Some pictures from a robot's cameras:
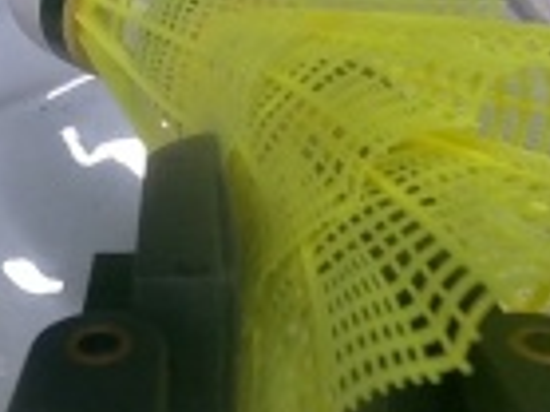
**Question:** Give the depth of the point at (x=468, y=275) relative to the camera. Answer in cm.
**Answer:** 8.9 cm

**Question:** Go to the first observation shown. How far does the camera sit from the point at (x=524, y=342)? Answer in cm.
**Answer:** 8.1 cm

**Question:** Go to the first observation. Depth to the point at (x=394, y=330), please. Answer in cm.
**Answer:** 8.7 cm

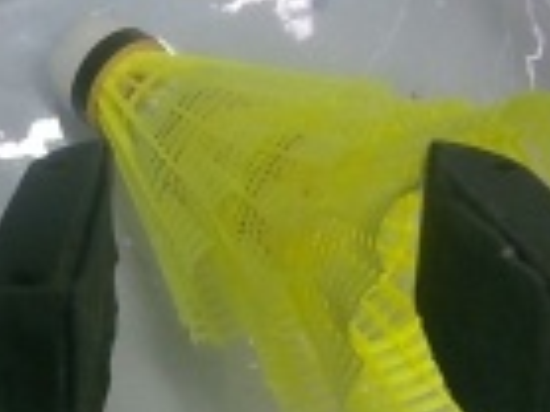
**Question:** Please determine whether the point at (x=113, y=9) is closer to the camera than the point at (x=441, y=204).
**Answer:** No

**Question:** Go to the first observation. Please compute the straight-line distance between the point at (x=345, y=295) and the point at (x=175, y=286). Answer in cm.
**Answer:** 1.9 cm

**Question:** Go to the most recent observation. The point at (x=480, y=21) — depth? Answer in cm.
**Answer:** 23.5 cm

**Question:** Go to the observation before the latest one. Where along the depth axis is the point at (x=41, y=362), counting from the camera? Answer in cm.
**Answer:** 7.3 cm

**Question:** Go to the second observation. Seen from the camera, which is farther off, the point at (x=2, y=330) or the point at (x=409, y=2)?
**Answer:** The point at (x=409, y=2)

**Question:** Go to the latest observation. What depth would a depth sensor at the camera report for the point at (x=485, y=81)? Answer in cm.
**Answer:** 23.1 cm

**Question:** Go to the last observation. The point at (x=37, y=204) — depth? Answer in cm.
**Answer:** 8.9 cm

